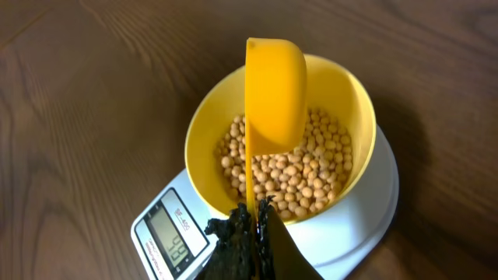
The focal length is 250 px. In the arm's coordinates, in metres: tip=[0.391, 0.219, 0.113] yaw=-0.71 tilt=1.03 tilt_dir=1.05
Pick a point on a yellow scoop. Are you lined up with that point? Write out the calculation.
Yellow scoop: pixel (275, 64)
Spot straight below the gripper: (293, 267)
Gap right in the image ≈ 0.018 m, after correcting for the viewing angle (in raw pixels, the point is left of the landing spot)
Gap up in the image ≈ 0.066 m
Image right, in the arm's axes = (cos(yaw), sin(yaw)) = (cos(-0.71), sin(-0.71)) = (0.758, -0.652)
Image up, in the arm's axes = (-sin(yaw), cos(yaw)) = (0.652, 0.758)
Move = gap right × image right + gap up × image up = 0.018 × (0.758, -0.652) + 0.066 × (0.652, 0.758) = (0.057, 0.038) m
Goal = tip + move = (0.391, 0.219) + (0.057, 0.038) = (0.448, 0.257) m
Distance to move = √(0.057² + 0.038²) = 0.069 m
Lined up (within 0.02 m)? 0.069 ≥ 0.02, so no
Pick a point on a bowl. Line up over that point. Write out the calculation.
Bowl: pixel (338, 94)
Spot straight below the gripper: (293, 267)
Gap right in the image ≈ 0.049 m
Gap up in the image ≈ 0.093 m
Image right, in the arm's axes = (cos(yaw), sin(yaw)) = (cos(-0.71), sin(-0.71)) = (0.758, -0.652)
Image up, in the arm's axes = (-sin(yaw), cos(yaw)) = (0.652, 0.758)
Move = gap right × image right + gap up × image up = 0.049 × (0.758, -0.652) + 0.093 × (0.652, 0.758) = (0.098, 0.039) m
Goal = tip + move = (0.391, 0.219) + (0.098, 0.039) = (0.489, 0.258) m
Distance to move = √(0.098² + 0.039²) = 0.105 m
Lined up before the move (within 0.02 m)? 0.105 ≥ 0.02, so no
